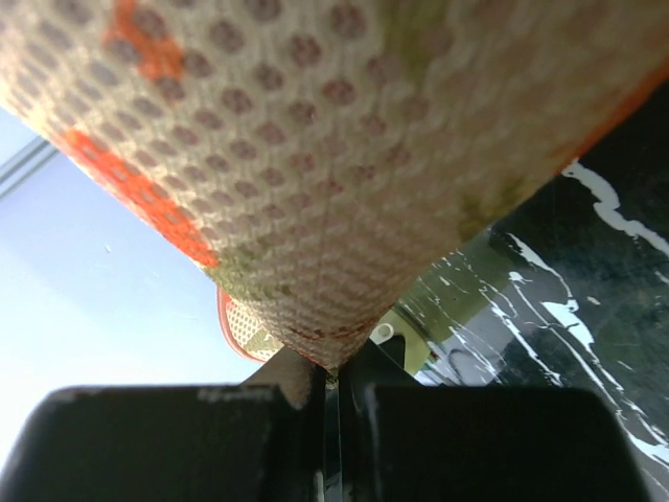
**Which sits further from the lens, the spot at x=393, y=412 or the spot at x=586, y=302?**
The spot at x=586, y=302

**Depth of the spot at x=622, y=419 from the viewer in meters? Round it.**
About 0.15 metres

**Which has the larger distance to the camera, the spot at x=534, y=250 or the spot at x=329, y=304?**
The spot at x=534, y=250

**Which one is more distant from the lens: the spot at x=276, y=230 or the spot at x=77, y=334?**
The spot at x=77, y=334

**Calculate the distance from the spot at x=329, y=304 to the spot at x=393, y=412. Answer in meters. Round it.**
About 0.04 metres

